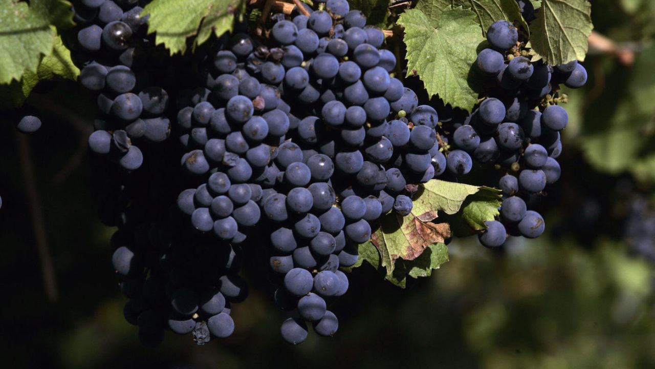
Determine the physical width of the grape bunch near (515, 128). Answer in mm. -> 55
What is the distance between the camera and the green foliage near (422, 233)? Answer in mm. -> 438
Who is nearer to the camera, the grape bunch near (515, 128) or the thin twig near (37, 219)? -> grape bunch
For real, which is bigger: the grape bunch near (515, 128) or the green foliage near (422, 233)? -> grape bunch
